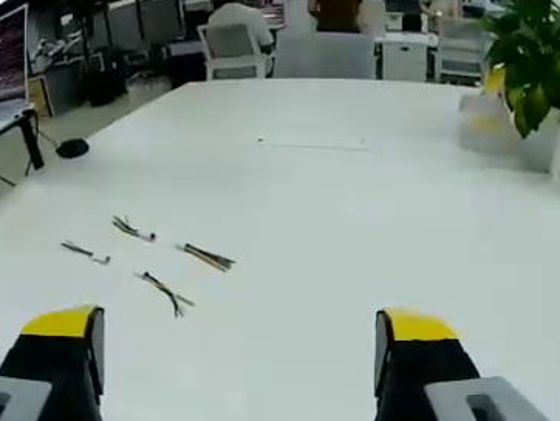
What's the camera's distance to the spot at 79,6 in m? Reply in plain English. I'd estimate 3.918 metres.
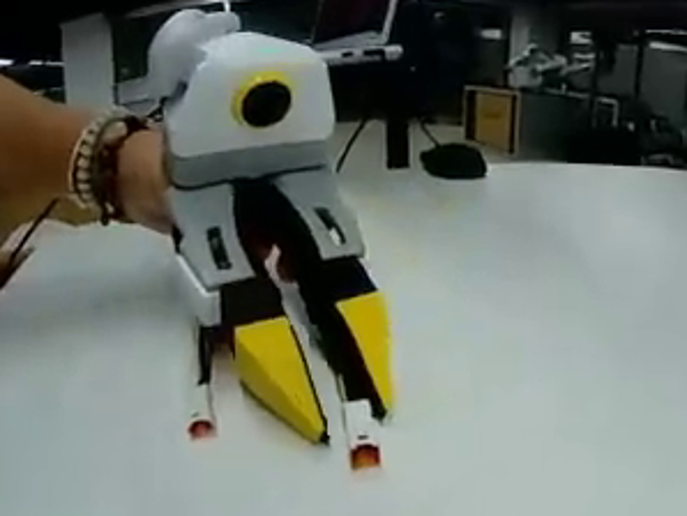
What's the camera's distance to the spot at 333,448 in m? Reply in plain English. I'd estimate 0.167 metres.
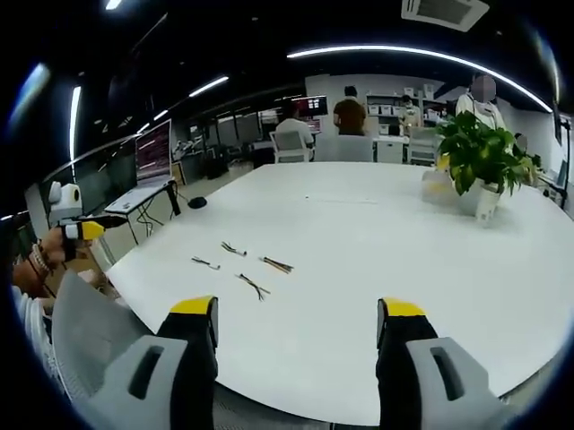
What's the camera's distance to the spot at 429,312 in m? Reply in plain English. I'd estimate 0.213 metres.
